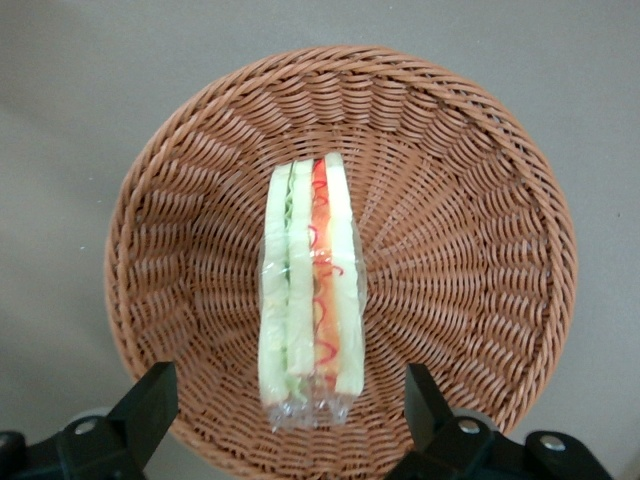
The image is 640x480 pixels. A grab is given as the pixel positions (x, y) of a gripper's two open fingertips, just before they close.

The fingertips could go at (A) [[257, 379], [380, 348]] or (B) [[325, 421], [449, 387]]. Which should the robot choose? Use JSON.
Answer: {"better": "A", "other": "slips"}

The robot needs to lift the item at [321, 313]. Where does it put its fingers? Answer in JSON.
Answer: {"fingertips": [[234, 342], [388, 296]]}

